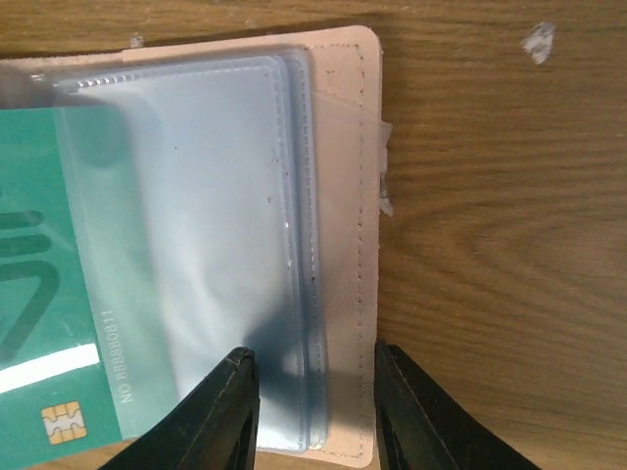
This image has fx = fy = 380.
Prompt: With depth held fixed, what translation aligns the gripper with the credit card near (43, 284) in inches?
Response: 2.5 in to the left, 0.9 in up

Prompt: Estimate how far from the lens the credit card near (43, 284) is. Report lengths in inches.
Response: 3.5 in

